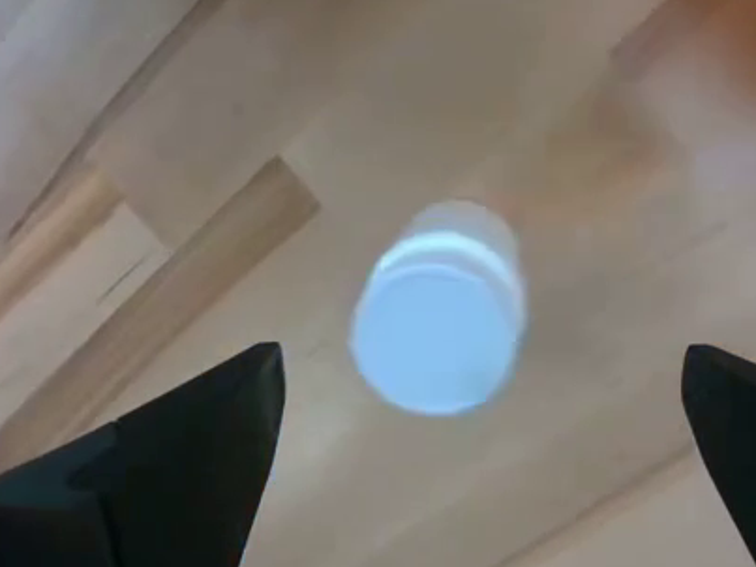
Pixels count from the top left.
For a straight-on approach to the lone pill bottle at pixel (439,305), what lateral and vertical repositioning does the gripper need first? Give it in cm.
To point right at the lone pill bottle at pixel (439,305), I need to shift 0.8 centimetres to the left and 0.3 centimetres up.
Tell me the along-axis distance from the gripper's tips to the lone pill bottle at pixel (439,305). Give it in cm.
Along the gripper's pointing direction, the lone pill bottle at pixel (439,305) lies ahead of the fingertips by 2.3 centimetres.
